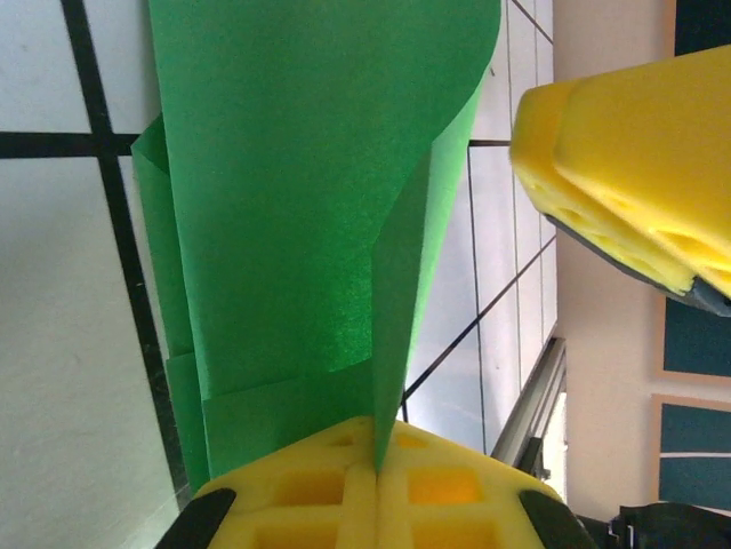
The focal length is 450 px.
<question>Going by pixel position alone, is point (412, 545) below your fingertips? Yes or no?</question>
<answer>yes</answer>
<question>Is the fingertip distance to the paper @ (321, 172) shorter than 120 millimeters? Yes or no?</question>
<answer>yes</answer>
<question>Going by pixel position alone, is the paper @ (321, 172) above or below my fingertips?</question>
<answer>above</answer>
